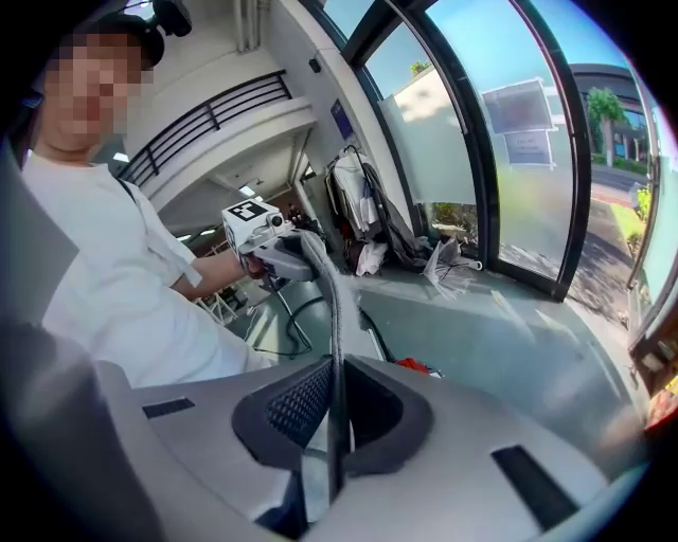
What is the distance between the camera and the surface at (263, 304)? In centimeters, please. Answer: 257.5 cm
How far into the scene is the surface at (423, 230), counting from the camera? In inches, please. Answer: 71.4 in
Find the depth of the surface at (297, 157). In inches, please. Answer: 115.9 in
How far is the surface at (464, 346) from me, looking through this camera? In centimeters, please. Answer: 84.0 cm
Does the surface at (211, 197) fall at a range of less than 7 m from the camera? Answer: yes
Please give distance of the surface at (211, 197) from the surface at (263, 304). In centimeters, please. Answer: 265.0 cm
